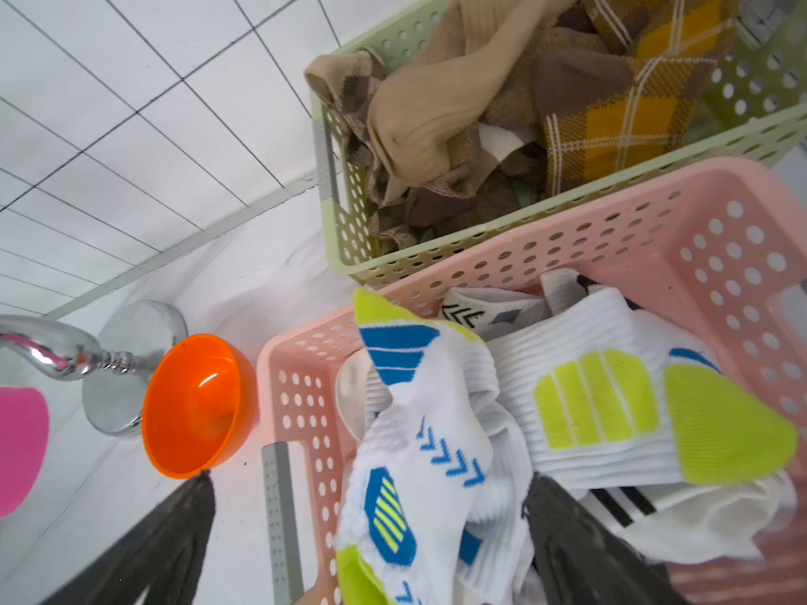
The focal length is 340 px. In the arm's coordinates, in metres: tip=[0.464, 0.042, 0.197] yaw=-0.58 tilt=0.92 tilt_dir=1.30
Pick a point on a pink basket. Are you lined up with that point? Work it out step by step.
Pink basket: at (704, 240)
Spot straight below the gripper: (437, 477)
Gap right in the picture: about 0.154 m
Gap up in the picture: about 0.117 m
Picture right, in the arm's axes = (cos(yaw), sin(yaw)) = (cos(-0.58), sin(-0.58)) = (0.836, -0.548)
Picture up, in the arm's axes = (-sin(yaw), cos(yaw)) = (0.548, 0.836)
Move = gap right * picture right + gap up * picture up = 0.154 * (0.836, -0.548) + 0.117 * (0.548, 0.836) = (0.193, 0.013) m
New position = tip + move = (0.464, 0.042) + (0.193, 0.013) = (0.657, 0.055) m
Distance to move = sqrt(0.193^2 + 0.013^2) = 0.193 m
Lined up (within 0.02 m)? 0.193 >= 0.02, so no
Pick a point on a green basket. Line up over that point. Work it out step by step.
Green basket: at (768, 102)
Spot straight below the gripper: (437, 477)
Gap right in the picture: about 0.208 m
Gap up in the picture: about 0.195 m
Picture right, in the arm's axes = (cos(yaw), sin(yaw)) = (cos(-0.58), sin(-0.58)) = (0.836, -0.548)
Picture up, in the arm's axes = (-sin(yaw), cos(yaw)) = (0.548, 0.836)
Move = gap right * picture right + gap up * picture up = 0.208 * (0.836, -0.548) + 0.195 * (0.548, 0.836) = (0.281, 0.049) m
New position = tip + move = (0.464, 0.042) + (0.281, 0.049) = (0.745, 0.091) m
Distance to move = sqrt(0.281^2 + 0.049^2) = 0.285 m
Lined up before moving (within 0.02 m)? 0.285 >= 0.02, so no
